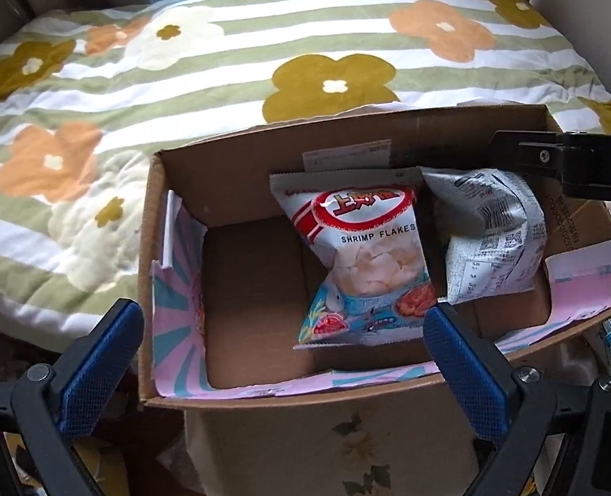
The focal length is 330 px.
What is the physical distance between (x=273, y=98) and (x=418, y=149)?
441 millimetres

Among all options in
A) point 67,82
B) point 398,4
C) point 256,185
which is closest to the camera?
point 256,185

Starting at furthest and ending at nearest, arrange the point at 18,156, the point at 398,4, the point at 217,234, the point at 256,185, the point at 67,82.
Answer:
1. the point at 398,4
2. the point at 67,82
3. the point at 18,156
4. the point at 217,234
5. the point at 256,185

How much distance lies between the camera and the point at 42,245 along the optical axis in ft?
1.464

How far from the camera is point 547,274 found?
0.765 feet

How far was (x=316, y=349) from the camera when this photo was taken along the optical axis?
246mm

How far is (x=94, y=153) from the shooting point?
56.8 centimetres

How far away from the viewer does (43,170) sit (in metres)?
0.508

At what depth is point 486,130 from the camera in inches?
8.80

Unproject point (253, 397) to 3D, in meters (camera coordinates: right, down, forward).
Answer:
(-0.024, 0.075, 0.152)

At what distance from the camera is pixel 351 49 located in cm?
64.6

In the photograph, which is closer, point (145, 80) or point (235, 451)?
point (235, 451)

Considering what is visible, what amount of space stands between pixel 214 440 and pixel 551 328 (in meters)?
0.246

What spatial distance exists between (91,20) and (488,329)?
1324 millimetres

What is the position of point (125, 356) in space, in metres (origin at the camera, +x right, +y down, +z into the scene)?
(-0.057, 0.037, 0.093)

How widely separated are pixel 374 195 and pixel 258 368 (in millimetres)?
154

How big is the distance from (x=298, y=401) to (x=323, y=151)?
0.532ft

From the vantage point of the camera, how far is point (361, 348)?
244 mm

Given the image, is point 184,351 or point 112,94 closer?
point 184,351

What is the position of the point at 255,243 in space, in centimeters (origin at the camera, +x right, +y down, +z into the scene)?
(-4.1, -0.3, 27.5)

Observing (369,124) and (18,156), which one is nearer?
(369,124)

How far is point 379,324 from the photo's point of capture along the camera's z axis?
22.7 centimetres

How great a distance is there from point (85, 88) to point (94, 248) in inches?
18.82
